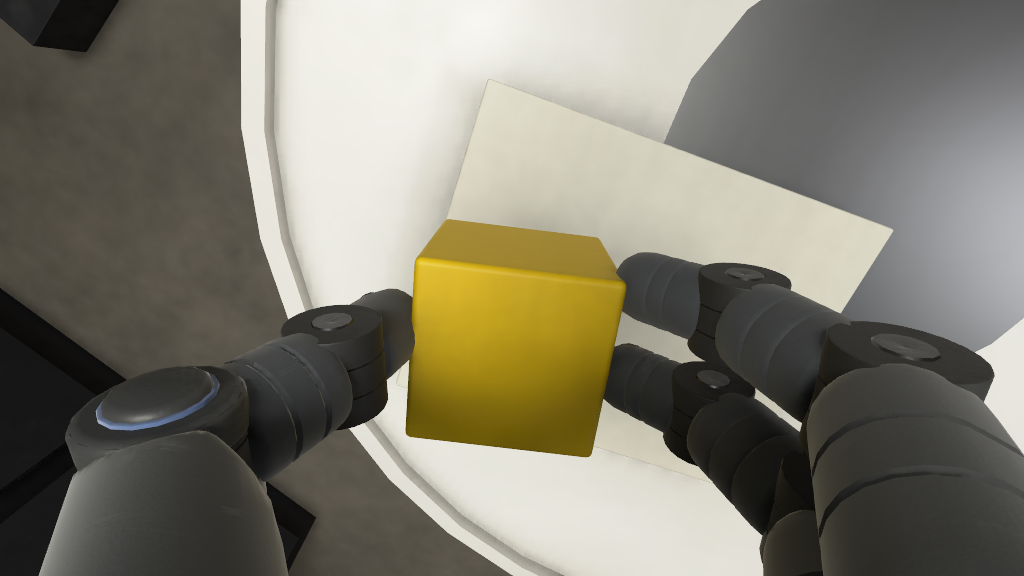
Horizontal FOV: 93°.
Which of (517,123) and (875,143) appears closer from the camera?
(517,123)

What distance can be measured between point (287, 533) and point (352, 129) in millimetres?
1311

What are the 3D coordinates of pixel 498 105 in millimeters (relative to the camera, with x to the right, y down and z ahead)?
(-9, -128, 344)

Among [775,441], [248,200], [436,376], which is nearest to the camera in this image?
[775,441]

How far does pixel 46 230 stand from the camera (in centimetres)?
117.9

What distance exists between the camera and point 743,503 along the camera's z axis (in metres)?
0.108

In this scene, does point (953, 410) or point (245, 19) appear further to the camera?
point (245, 19)

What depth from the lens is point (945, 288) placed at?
411 millimetres

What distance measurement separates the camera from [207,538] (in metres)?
0.062

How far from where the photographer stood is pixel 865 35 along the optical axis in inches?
13.72

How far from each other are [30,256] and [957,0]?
1.724m

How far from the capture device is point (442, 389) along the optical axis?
0.149 metres

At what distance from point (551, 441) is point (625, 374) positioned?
32mm

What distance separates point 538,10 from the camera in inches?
13.76

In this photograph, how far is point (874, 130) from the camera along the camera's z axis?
37.0 centimetres

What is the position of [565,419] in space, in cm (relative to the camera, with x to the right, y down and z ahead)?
(1.6, 4.0, 15.1)

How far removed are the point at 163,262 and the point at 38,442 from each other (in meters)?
0.448

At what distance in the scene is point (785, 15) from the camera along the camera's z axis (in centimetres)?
34.6

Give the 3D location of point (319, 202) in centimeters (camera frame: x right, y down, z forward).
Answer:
(-15.8, -7.0, 40.3)

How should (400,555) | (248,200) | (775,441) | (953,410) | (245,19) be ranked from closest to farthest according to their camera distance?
(953,410), (775,441), (245,19), (248,200), (400,555)

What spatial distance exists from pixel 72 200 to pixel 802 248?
1.483m

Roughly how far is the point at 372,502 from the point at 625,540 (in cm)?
112.1

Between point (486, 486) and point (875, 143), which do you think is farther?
point (486, 486)
